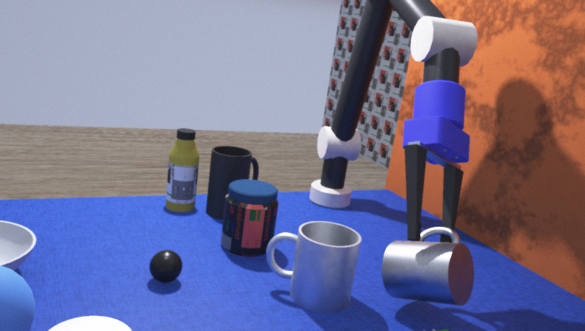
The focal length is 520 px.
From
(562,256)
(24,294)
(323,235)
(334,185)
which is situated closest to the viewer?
(24,294)

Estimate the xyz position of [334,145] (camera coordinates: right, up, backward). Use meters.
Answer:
(0.078, 0.038, -0.958)

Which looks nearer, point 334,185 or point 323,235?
point 323,235

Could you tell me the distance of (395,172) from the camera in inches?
44.85

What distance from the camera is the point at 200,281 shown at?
0.658 m

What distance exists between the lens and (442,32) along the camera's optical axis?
0.679 m

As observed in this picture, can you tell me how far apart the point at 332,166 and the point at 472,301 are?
37.0 cm

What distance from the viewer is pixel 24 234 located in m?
0.639

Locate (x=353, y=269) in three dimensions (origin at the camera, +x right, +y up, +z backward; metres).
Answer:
(0.074, -0.127, -0.629)

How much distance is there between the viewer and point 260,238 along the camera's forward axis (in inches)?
28.88

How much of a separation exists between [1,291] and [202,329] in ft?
0.990

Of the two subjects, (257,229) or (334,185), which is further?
(334,185)

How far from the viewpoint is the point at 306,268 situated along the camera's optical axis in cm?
61.9

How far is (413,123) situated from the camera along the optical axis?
65.8cm

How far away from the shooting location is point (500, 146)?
2.911ft

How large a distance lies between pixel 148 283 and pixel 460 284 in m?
0.373

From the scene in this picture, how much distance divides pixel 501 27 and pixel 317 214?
45.3cm

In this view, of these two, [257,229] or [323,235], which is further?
[257,229]

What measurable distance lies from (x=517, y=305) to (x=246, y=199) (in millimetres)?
398

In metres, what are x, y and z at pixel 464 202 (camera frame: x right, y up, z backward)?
(0.318, -0.068, -0.960)

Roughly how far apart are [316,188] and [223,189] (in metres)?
0.214

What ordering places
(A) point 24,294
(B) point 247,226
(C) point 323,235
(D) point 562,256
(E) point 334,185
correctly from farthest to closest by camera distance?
(E) point 334,185 > (D) point 562,256 > (B) point 247,226 > (C) point 323,235 > (A) point 24,294

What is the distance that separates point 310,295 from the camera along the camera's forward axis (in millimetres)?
622
